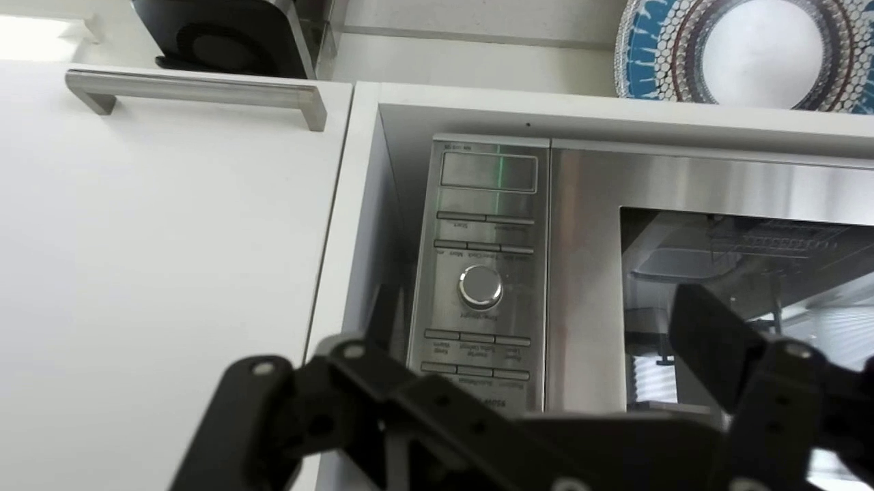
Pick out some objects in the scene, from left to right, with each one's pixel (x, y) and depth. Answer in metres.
1. white cabinet: [149, 247], 0.331 m
2. black appliance: [298, 39], 0.572 m
3. white cabinet: [373, 238], 0.381 m
4. silver microwave oven: [550, 271], 0.331 m
5. blue patterned plate: [806, 54], 0.719 m

